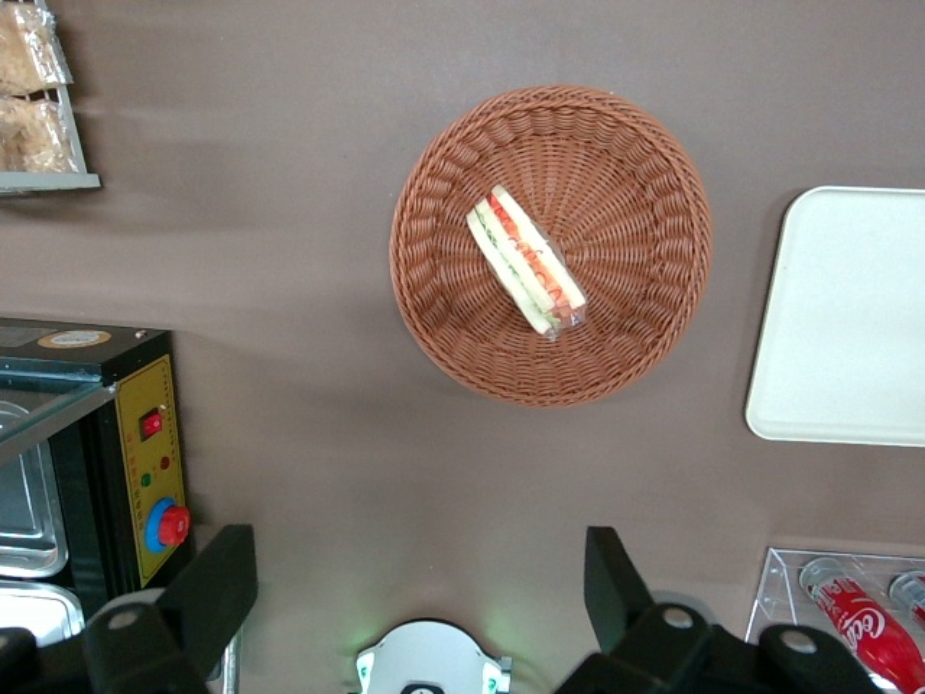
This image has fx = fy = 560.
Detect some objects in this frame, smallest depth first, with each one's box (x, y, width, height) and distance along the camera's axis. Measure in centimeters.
- wrapped sandwich: [467, 187, 120, 153], 48.4 cm
- gray metal rack: [0, 0, 101, 195], 50.9 cm
- black yellow machine: [0, 318, 194, 325], 52.6 cm
- packaged bread: [0, 97, 78, 77], 52.9 cm
- brown wicker basket: [390, 85, 321, 321], 53.4 cm
- red soda bottle: [799, 558, 126, 136], 56.4 cm
- white rectangular tray: [746, 187, 179, 260], 58.3 cm

